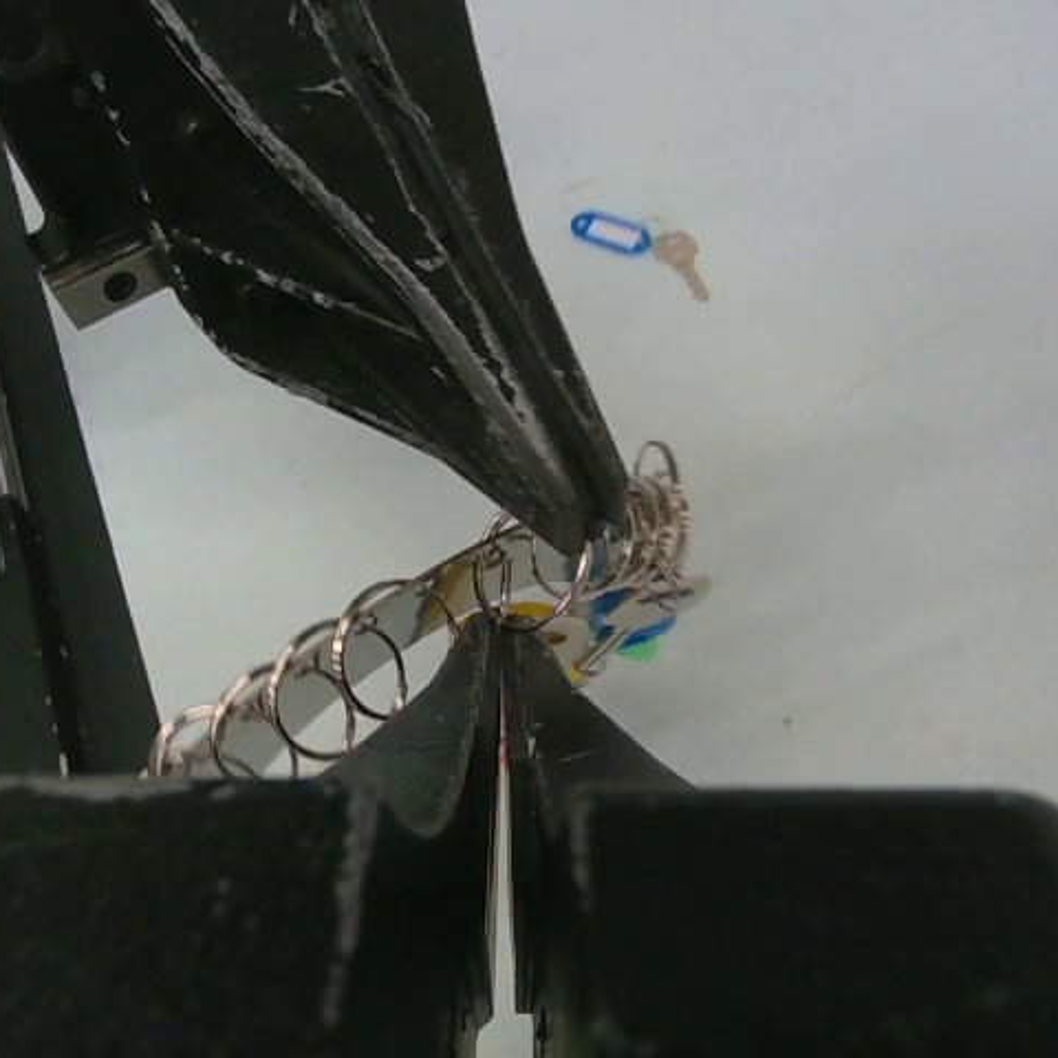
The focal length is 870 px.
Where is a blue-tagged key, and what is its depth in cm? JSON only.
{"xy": [624, 236], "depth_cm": 50.0}
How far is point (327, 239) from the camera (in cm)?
12.4
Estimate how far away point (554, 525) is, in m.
0.13
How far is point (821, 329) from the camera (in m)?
0.47
